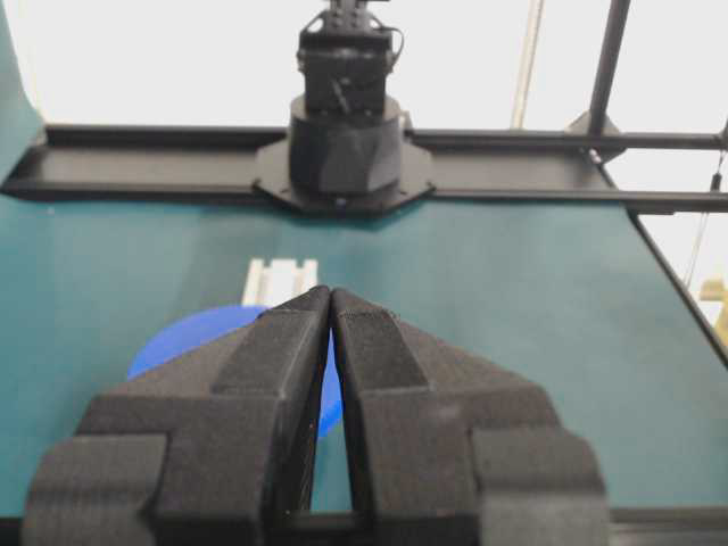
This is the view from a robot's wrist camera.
Give me the depth of pixel (625,178). [m] No need to be exact. Just the number. -> 1.04
Give me the depth of pixel (448,509). [m] No need to be exact. Just the number. -> 0.08
Give me the depth of pixel (324,510). [m] No need to be exact. Just the number. -> 0.45
Give me the depth of pixel (584,246). [m] No need to be exact. Just the number. -> 0.73
Give me the depth of pixel (199,104). [m] No need to be exact. Just the number. -> 1.28
Give me the depth of pixel (527,47). [m] No need to be exact. Just the number. -> 1.28
How far does pixel (562,263) lie from the point of view of this shot, in m? No need to be exact. Just the number. -> 0.70
